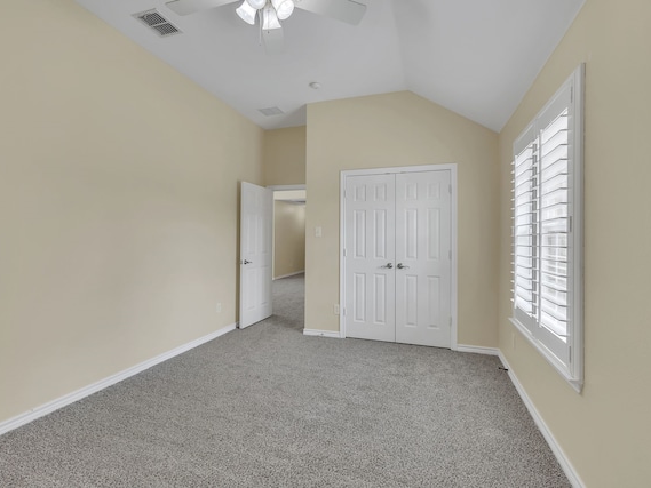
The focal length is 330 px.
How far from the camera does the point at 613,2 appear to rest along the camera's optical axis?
1351mm

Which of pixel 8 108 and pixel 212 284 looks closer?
pixel 8 108

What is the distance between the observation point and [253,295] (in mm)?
4622

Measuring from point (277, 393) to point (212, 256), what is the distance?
2.01 meters

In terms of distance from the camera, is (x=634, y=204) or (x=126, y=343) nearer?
(x=634, y=204)

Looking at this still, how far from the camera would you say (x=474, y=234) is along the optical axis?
358 cm

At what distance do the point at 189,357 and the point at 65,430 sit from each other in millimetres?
1326

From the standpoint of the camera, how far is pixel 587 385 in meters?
1.54

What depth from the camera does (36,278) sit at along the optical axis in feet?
7.06

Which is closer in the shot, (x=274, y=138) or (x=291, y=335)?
(x=291, y=335)

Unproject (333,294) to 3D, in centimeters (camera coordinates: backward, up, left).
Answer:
(-407, -62, -9)

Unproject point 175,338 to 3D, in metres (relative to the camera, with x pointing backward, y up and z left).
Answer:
(-3.39, -0.99, 1.57)

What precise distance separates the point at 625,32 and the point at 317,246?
3.21 m

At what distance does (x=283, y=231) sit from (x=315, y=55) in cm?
757

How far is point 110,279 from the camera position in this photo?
8.75ft

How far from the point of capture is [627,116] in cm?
126

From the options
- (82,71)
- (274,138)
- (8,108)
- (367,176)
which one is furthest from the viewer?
(274,138)

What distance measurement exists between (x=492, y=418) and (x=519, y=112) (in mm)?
2343

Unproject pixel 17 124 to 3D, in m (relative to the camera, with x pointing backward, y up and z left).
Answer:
(-2.05, 0.77, 1.98)

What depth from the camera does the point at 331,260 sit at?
407cm

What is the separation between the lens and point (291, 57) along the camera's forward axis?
10.1 ft

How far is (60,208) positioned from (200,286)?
1716 mm

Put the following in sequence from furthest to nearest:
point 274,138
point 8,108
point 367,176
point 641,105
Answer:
point 274,138, point 367,176, point 8,108, point 641,105
